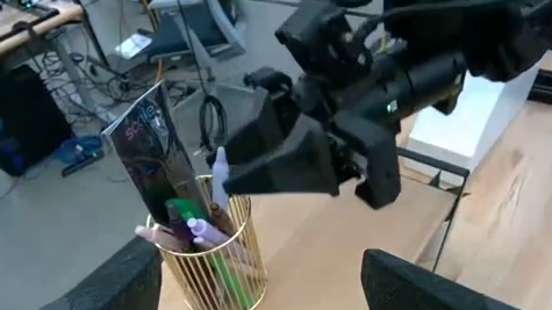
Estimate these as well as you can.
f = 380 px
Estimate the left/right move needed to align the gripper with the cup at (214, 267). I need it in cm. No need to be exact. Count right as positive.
-2
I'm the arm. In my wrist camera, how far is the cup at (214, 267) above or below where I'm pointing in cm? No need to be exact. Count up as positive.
-9
